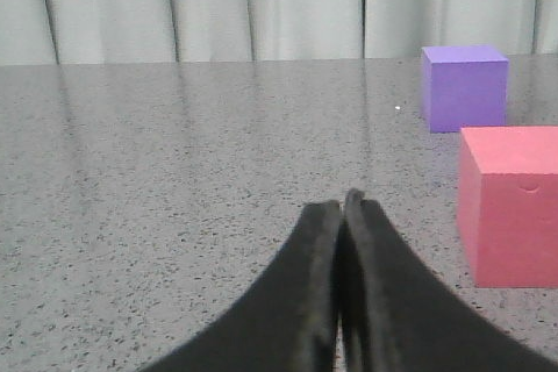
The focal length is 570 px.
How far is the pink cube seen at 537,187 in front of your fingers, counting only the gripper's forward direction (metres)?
0.132 metres

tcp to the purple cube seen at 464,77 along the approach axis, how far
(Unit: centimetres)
33.5 centimetres

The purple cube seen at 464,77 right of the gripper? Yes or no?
yes

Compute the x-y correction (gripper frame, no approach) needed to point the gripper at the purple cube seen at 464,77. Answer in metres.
0.103 metres to the right / 0.063 metres down

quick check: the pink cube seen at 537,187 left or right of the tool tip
right

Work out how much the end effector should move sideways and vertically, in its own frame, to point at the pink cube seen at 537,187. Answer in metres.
0.091 metres to the right / 0.052 metres down

